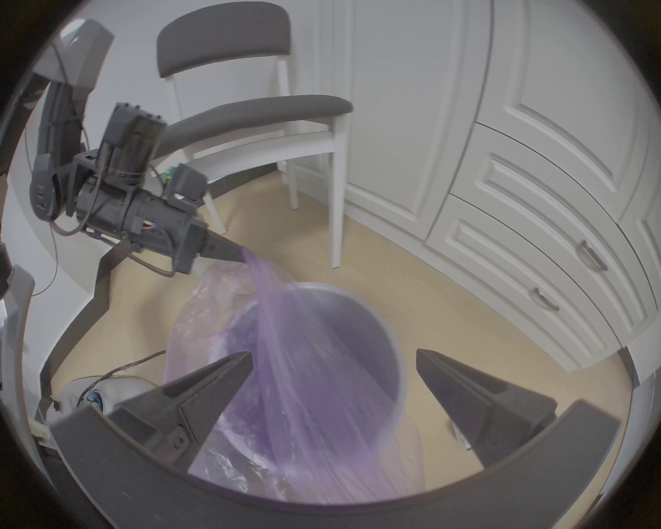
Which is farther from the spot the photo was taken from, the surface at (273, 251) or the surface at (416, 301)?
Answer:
The surface at (273, 251) sits farther back.
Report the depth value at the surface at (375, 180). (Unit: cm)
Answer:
It's roughly 53.0cm from the lens.
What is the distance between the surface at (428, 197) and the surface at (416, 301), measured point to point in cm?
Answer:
It comes to 30.0cm.
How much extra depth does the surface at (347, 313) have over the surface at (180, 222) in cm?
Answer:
It's 10.5cm farther away.
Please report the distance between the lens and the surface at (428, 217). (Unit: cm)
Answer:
I'd estimate 47.1cm.
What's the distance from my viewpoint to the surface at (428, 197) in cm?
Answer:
The depth is 43.5cm.
